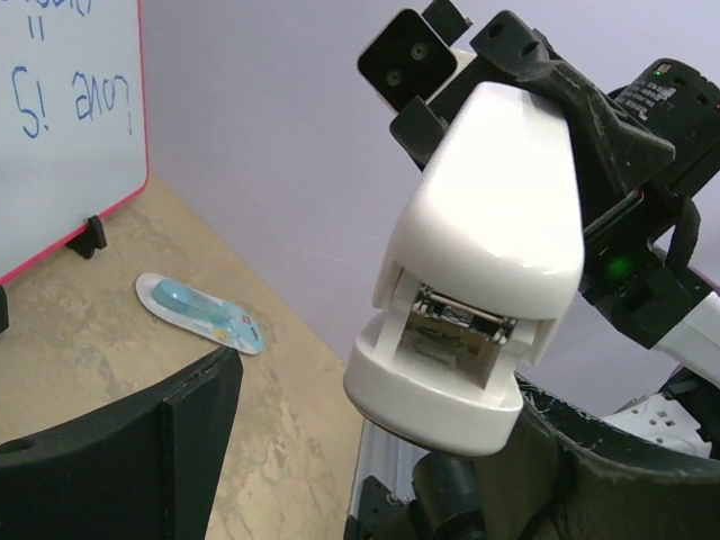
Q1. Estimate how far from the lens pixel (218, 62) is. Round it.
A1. 65 centimetres or so.

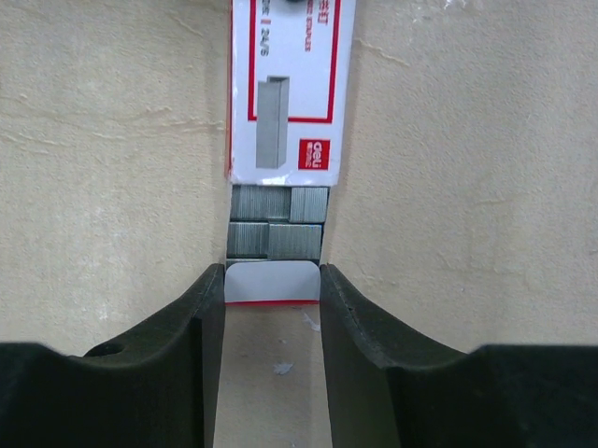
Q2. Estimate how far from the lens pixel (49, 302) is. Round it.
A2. 15 centimetres or so.

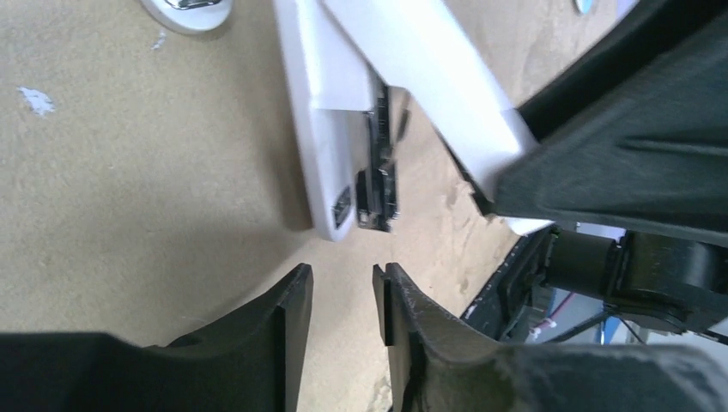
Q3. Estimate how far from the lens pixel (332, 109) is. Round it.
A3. 12 centimetres or so.

